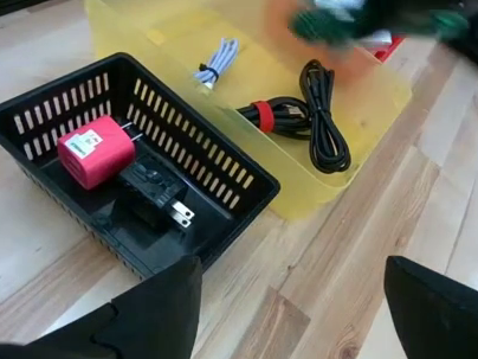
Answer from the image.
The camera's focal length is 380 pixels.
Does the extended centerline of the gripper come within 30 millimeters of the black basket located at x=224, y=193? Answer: No.
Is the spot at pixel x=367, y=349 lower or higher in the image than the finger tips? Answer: In the image, the spot at pixel x=367, y=349 appears lower than the finger tips.
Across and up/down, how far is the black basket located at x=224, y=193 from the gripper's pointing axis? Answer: It's 0.040 meters to the left and 0.036 meters down.
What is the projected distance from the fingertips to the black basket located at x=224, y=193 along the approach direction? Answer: 0.186 meters in the pointing direction.
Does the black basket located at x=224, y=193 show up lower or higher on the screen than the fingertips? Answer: The black basket located at x=224, y=193 is higher in the photo.
